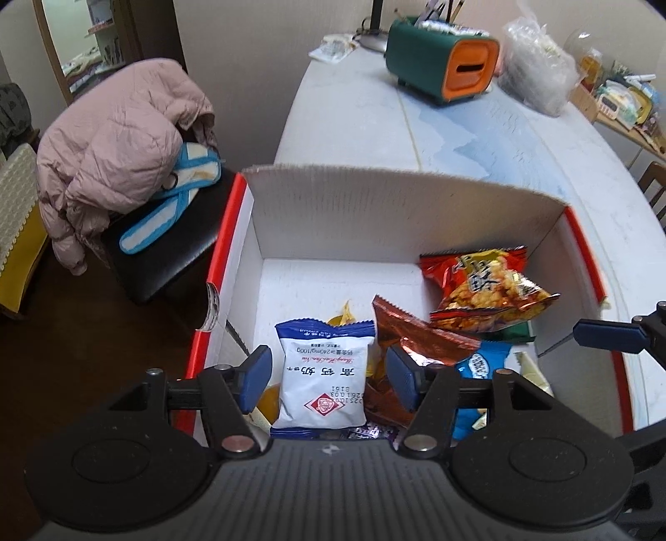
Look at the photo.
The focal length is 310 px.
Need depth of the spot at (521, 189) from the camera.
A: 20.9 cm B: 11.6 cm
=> A
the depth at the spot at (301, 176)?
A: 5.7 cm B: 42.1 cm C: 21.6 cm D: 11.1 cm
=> C
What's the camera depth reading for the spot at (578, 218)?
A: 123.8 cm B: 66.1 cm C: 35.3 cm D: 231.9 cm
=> C
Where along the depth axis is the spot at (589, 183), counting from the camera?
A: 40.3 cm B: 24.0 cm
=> A
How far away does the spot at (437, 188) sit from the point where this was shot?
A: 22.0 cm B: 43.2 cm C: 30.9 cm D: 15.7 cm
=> A
